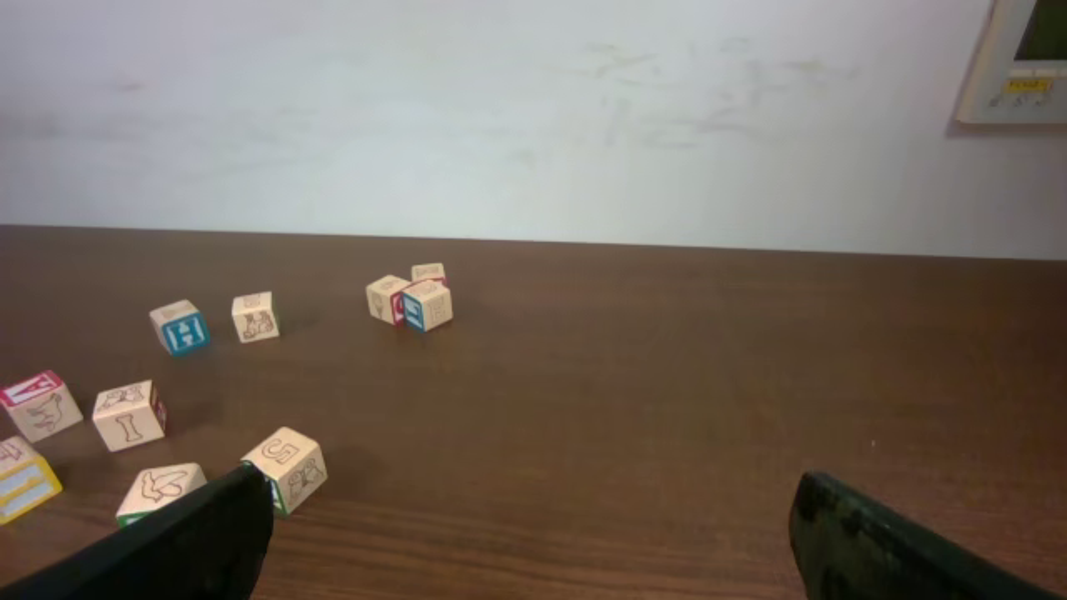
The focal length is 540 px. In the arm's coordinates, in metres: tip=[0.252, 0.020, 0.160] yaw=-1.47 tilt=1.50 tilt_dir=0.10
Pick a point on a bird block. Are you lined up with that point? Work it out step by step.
Bird block: pixel (287, 457)
Going straight down, the gripper lands: below the image
Gap right in the image ≈ -0.136 m
Gap up in the image ≈ 0.150 m
Image right, in the arm's axes = (cos(yaw), sin(yaw)) = (cos(-1.47), sin(-1.47)) = (0.101, -0.995)
Image up, in the arm's axes = (-sin(yaw), cos(yaw)) = (0.995, 0.101)
Move = gap right × image right + gap up × image up = -0.136 × (0.101, -0.995) + 0.150 × (0.995, 0.101) = (0.136, 0.150) m
New position = tip + move = (0.252, 0.020) + (0.136, 0.150) = (0.388, 0.170) m
Length of the move = √(0.136² + 0.150²) = 0.202 m
Lined up (within 0.02 m)? 0.202 ≥ 0.02, so no
